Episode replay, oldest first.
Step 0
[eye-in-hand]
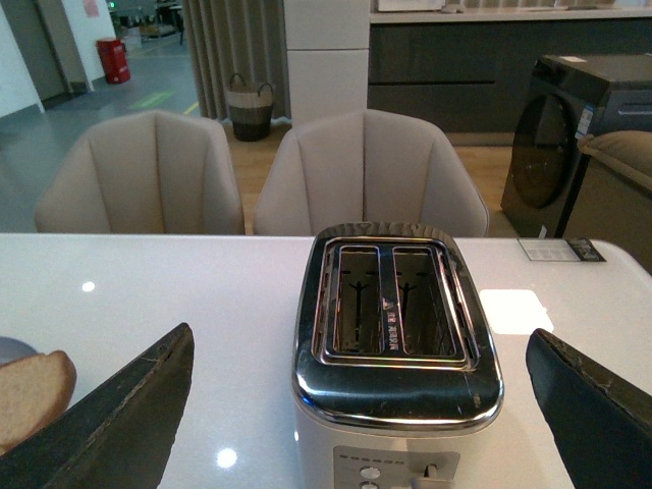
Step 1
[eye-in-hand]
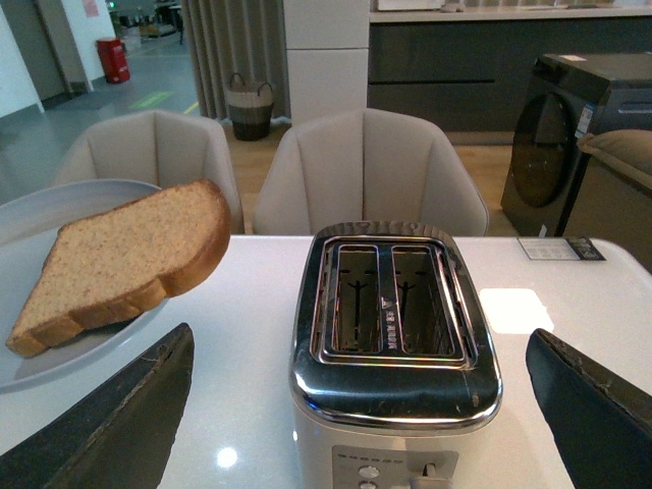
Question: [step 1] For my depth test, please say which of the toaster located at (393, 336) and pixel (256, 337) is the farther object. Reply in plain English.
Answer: Of the toaster located at (393, 336) and pixel (256, 337), the one farther from the camera is pixel (256, 337).

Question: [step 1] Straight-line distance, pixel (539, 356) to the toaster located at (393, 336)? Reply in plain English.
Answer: The distance from pixel (539, 356) to the toaster located at (393, 336) is 21.3 centimeters.

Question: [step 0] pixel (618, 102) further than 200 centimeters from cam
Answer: No.

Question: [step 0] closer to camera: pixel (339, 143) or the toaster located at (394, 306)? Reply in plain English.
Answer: Of pixel (339, 143) and the toaster located at (394, 306), nearest the camera position is the toaster located at (394, 306).

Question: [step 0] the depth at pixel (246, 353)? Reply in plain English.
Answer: Pixel (246, 353) lies at roughly 54.3 centimeters from the camera.

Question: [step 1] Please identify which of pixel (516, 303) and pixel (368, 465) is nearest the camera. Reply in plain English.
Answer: Between pixel (516, 303) and pixel (368, 465), the one closer to the camera is pixel (368, 465).

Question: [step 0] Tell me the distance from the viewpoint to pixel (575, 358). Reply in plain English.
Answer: Along the camera's viewing axis, pixel (575, 358) is 8.5 centimeters out.

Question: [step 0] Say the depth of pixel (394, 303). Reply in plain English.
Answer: In camera coordinates, pixel (394, 303) has a depth of 33.8 centimeters.

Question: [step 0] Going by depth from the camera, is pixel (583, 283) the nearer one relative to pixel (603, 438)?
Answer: No.

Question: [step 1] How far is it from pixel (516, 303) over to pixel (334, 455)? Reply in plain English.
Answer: The Euclidean distance from pixel (516, 303) to pixel (334, 455) measures 45.6 centimeters.

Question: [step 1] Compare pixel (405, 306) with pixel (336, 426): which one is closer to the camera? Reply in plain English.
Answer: Between pixel (336, 426) and pixel (405, 306), the nearer to the camera turns out to be pixel (336, 426).

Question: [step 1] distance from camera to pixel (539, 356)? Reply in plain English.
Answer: The camera is separated from pixel (539, 356) by 9.5 centimeters.

